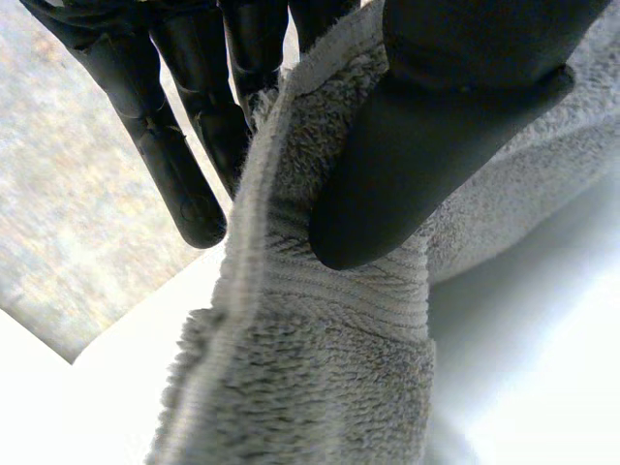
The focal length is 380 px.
Pixel (183, 269) is at a depth of 71.5 cm.
In the real scene, pixel (138, 254) and pixel (30, 52) are separated by 34.5 cm, point to point.
Measured from the camera, pixel (138, 254) is 68.0 cm away.
